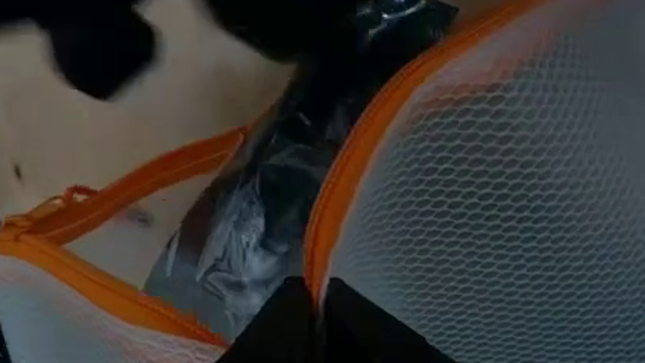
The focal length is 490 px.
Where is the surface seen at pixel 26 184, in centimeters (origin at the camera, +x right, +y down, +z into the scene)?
(-17.4, 0.1, 27.0)

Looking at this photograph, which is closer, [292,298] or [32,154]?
[292,298]

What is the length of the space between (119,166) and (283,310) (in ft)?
0.699

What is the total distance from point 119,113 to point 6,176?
0.268ft

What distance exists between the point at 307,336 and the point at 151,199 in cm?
20.3

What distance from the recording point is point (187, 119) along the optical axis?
0.262 m

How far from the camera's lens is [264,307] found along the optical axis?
0.273ft

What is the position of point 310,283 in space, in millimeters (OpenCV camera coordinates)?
(-3, 20, 97)

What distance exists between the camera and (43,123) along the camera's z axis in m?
0.271

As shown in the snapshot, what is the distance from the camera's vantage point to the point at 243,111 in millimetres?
259

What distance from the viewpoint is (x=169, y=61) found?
265mm

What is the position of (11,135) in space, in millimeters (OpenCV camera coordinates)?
(-185, -28, 273)

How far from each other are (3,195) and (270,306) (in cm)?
26.1

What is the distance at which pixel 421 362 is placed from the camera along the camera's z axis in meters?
0.067

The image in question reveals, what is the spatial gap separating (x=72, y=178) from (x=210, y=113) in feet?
0.295

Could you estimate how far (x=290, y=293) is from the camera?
91 mm

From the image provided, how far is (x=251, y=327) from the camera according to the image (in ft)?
0.247

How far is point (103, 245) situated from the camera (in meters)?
0.259

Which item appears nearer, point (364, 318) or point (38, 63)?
point (364, 318)

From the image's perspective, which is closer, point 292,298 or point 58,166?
point 292,298

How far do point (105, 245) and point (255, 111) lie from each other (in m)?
0.111
